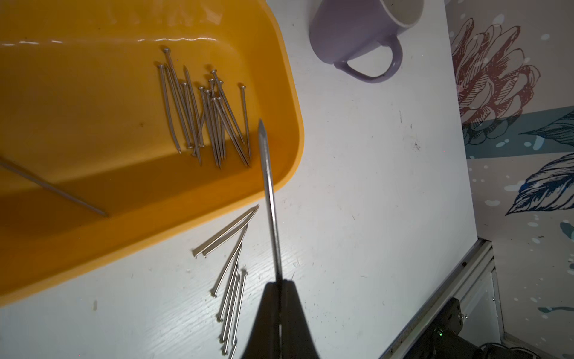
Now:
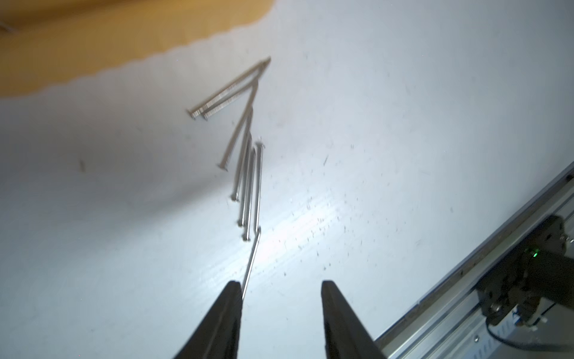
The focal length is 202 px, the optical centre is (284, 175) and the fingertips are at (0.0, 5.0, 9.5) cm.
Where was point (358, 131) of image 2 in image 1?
[318, 251]
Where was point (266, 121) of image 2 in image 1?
[250, 252]
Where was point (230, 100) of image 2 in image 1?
[225, 239]
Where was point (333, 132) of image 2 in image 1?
[299, 254]
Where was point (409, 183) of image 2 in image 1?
[353, 286]
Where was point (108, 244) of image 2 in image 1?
out of view
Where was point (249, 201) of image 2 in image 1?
[230, 318]
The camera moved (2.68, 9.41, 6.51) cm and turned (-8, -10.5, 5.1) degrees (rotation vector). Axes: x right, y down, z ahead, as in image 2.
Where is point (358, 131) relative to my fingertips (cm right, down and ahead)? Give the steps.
Match in image 1: (318, 251)
Lens distortion: small, but non-square pixels can throw off triangulation
Depth ≈ 20.6 cm
Right of the camera ≈ 7.6 cm
Down from the camera ≈ -4.3 cm
Offset = (right, down, depth) − fingertips = (7.6, -4.3, 20.6) − (0.0, 5.0, 9.5) = (7.6, -9.3, 11.1) cm
Between the fingers? no
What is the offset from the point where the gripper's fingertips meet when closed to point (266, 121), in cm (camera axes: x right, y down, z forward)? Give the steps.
Match in image 1: (250, 252)
Lens distortion: small, but non-square pixels can throw off triangulation
Depth ≈ 17.6 cm
Right of the camera ≈ -1.6 cm
Down from the camera ≈ -4.4 cm
Offset = (right, down, depth) − fingertips = (-1.6, -4.4, 17.6) − (0.0, 5.0, 9.5) = (-1.6, -9.4, 8.1) cm
Between the fingers? no
